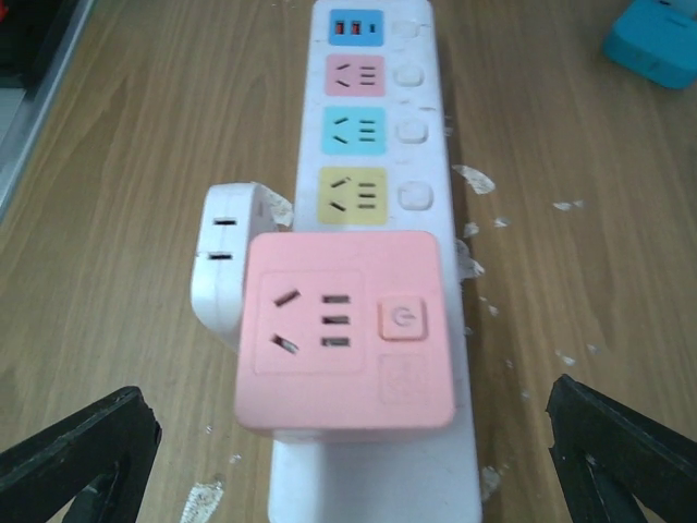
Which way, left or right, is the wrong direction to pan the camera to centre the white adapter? right
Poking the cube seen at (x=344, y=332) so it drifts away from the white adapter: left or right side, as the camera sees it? left
